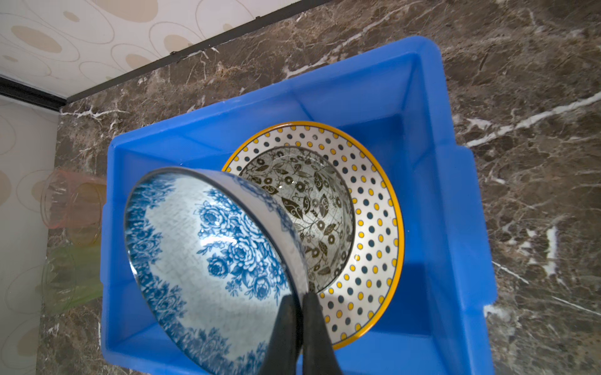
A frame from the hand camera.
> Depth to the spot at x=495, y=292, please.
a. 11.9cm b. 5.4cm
a
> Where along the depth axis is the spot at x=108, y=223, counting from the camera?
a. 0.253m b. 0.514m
a
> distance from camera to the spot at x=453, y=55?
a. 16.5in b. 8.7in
b
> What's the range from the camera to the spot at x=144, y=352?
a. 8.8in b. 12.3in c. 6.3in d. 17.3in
a
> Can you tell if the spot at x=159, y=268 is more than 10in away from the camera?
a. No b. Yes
a
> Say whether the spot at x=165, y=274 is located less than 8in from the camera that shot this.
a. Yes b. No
a
